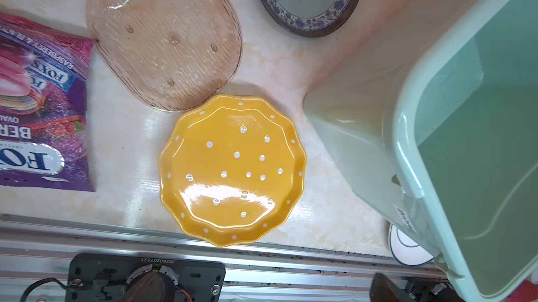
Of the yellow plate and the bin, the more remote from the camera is the bin.
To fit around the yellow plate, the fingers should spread 19 centimetres.
